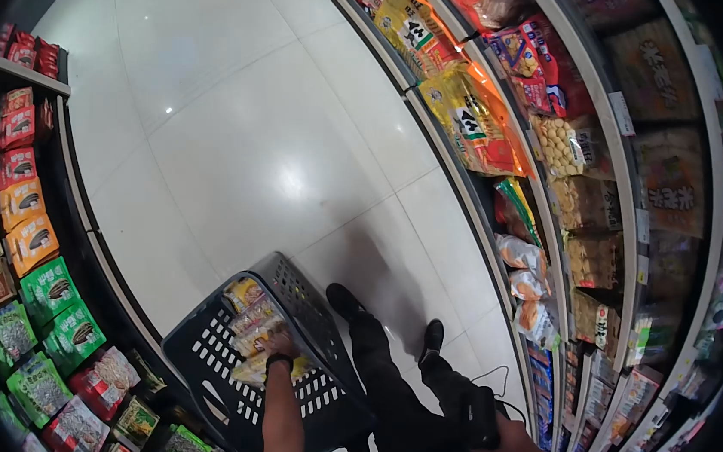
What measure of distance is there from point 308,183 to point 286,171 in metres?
0.10

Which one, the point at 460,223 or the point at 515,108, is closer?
the point at 515,108

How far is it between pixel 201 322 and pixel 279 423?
1.783 ft

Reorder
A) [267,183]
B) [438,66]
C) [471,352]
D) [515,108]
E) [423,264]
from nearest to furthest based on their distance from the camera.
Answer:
1. [515,108]
2. [438,66]
3. [267,183]
4. [423,264]
5. [471,352]

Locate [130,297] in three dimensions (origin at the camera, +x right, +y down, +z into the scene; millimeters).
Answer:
(-992, 313, 776)

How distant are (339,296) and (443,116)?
79.3cm

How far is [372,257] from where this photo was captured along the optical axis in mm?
1063

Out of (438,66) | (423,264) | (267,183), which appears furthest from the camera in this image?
(423,264)

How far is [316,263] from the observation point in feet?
3.36

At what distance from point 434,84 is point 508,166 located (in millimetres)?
358

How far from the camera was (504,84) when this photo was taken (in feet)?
1.91

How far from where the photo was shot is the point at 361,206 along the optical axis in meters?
1.03

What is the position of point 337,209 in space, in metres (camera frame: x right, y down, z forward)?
(-0.093, -0.062, 1.008)

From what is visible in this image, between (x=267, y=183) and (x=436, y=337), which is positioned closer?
(x=267, y=183)

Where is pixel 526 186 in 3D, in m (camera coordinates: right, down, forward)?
(0.539, -0.128, 0.736)

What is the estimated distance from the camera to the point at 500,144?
689mm

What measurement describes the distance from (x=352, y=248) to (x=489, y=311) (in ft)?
2.71

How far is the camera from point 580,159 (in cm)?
47.4

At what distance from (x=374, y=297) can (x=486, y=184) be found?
66.2 centimetres

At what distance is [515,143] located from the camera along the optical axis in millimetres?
633

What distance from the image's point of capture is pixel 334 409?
57.2 centimetres

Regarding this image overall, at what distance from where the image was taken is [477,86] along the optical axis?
604 millimetres

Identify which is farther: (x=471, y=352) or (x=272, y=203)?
(x=471, y=352)
